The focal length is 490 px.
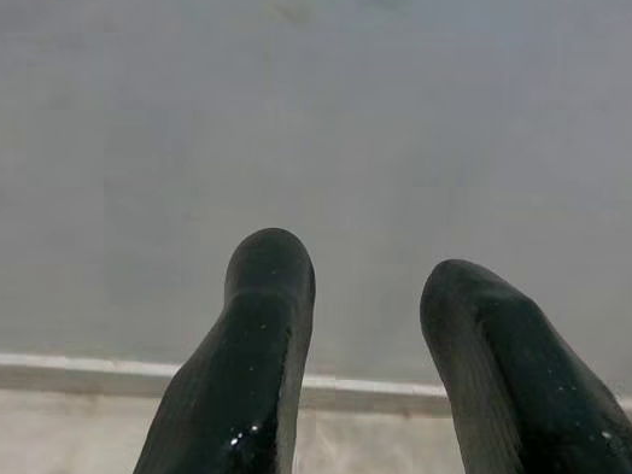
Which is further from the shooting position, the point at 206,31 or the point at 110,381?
the point at 110,381

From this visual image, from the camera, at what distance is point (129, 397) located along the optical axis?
0.796 meters

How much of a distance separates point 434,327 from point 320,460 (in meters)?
0.766

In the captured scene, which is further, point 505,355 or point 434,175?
point 434,175

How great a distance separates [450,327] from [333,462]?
0.781 m

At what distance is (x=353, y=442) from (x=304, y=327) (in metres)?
0.799

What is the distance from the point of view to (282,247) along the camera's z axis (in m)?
0.095

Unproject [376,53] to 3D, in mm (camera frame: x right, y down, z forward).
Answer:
(51, -153, 411)

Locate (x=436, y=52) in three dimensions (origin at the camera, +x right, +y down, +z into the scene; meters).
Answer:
(0.102, -0.156, 0.412)

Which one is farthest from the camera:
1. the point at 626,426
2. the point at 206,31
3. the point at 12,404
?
the point at 12,404

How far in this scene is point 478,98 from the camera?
0.443 m

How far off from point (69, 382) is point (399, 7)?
0.720m

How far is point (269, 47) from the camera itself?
1.326 feet

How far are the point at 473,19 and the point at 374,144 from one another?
0.138m

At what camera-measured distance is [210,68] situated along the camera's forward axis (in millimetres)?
416

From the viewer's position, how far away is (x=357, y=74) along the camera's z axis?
42.3 cm

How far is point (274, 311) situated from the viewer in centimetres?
7.0

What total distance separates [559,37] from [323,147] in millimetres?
226

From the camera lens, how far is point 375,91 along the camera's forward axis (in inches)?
17.10

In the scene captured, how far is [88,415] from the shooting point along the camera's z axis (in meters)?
0.771

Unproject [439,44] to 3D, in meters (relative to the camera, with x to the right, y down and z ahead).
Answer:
(0.103, -0.161, 0.407)

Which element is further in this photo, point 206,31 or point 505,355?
point 206,31

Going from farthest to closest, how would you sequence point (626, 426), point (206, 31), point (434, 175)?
point (434, 175) → point (206, 31) → point (626, 426)
